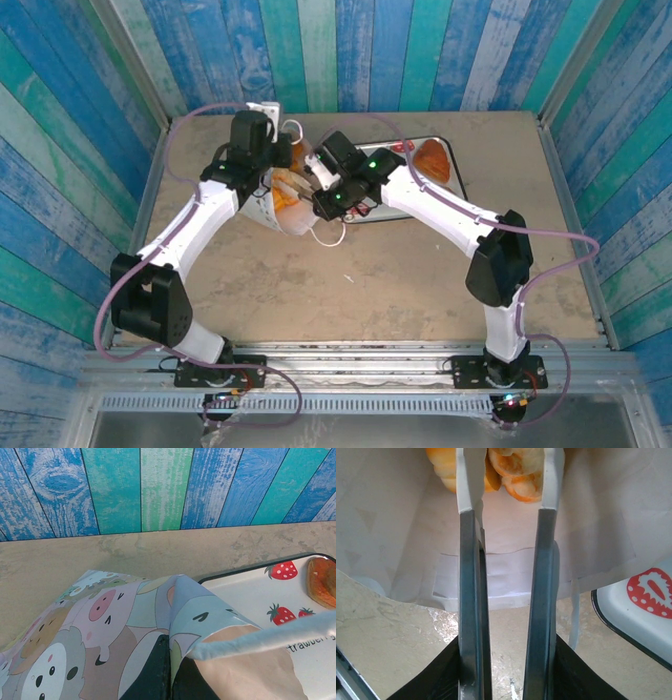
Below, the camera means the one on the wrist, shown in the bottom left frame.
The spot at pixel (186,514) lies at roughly 47.2 cm from the camera.
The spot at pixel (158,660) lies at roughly 6.9 cm from the camera.
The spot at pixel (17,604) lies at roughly 34.5 cm from the camera.
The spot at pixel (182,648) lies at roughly 7.6 cm from the camera.
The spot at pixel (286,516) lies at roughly 53.7 cm from the camera.
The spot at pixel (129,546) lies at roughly 43.9 cm from the camera.
